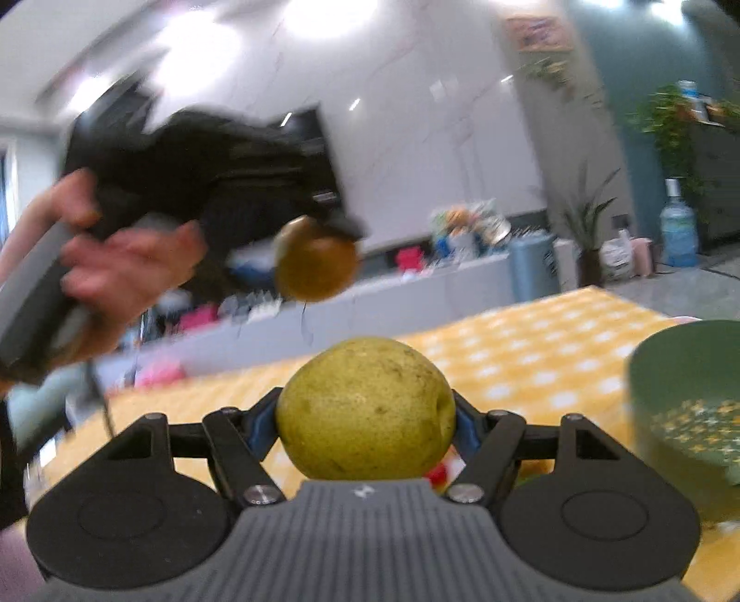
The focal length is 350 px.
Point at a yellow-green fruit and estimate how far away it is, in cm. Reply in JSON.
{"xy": [368, 410], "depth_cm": 9.4}
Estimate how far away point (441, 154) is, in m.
1.837
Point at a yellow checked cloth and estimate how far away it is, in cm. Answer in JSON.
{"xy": [543, 360], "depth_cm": 41.9}
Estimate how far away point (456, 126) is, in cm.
178.6
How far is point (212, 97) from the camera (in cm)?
178.5
